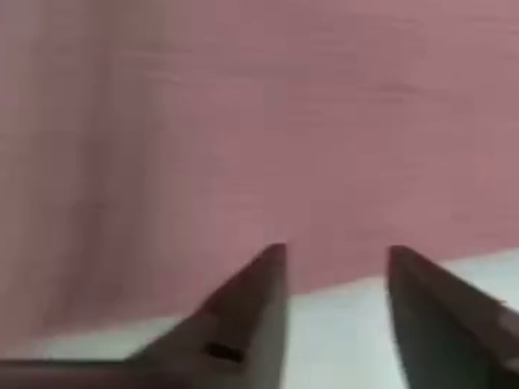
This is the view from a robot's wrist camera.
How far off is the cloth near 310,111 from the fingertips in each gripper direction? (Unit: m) left by 0.002, up by 0.016, forward by 0.092
